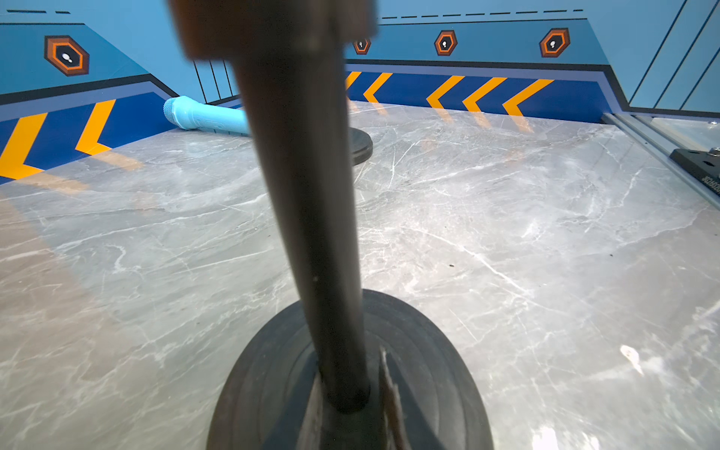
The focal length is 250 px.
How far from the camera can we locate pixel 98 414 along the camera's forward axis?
0.115m

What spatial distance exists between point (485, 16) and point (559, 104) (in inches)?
8.80

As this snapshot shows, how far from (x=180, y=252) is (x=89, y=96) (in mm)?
362

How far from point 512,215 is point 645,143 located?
0.323 metres

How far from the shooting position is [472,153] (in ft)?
1.132

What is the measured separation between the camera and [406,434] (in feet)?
0.201

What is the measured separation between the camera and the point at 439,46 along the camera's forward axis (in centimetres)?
55.2

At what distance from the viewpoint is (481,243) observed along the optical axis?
0.661 feet

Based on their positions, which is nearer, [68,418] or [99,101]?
[68,418]

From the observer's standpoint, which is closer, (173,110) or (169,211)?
(169,211)

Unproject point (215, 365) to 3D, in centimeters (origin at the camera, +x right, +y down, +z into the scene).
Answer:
(-7.1, 7.0, 13.1)

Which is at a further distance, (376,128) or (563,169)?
(376,128)

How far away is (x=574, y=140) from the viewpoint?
37.8 cm

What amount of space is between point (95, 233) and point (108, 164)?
0.173 metres

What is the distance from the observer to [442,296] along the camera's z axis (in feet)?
0.533

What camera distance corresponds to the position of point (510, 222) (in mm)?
222

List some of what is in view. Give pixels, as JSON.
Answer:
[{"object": "thin pole", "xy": [311, 195]}]

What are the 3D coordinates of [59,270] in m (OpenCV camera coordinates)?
(-0.214, 0.034, 0.184)
